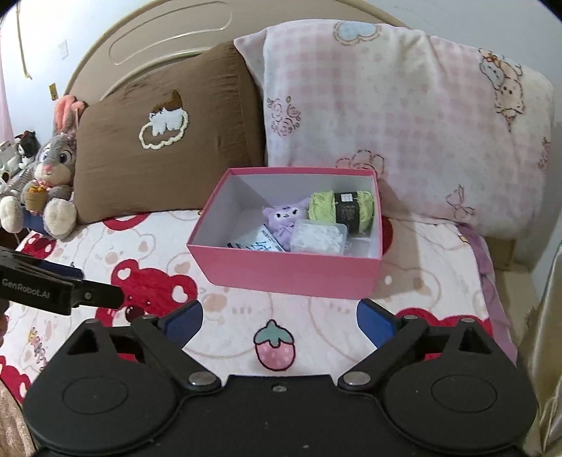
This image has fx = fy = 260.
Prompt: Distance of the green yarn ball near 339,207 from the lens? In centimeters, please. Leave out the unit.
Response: 43.4

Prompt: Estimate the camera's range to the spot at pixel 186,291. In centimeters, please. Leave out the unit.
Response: 44.6

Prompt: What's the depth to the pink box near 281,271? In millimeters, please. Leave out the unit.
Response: 369

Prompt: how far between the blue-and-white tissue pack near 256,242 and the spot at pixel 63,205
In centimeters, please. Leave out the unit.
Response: 60.9

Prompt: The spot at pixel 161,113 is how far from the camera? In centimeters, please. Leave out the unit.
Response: 46.5

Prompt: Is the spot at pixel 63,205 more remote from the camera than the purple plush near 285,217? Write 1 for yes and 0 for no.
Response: 1

